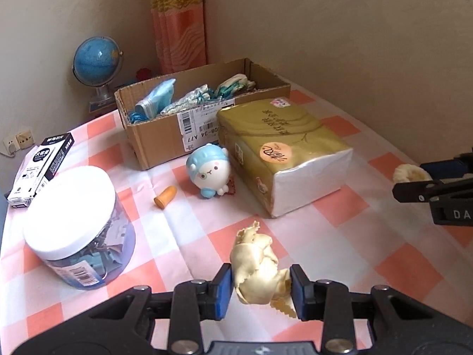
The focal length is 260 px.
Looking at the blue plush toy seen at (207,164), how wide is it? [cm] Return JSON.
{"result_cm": 4.4}

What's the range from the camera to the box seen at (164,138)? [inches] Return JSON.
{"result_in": 11.4}

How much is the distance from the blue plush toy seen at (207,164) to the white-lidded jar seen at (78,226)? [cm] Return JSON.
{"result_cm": 13.8}

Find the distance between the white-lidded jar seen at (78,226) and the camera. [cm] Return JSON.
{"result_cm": 16.6}

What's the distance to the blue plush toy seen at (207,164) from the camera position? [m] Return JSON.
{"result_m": 0.256}

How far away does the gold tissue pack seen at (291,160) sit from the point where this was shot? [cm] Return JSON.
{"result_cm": 23.0}

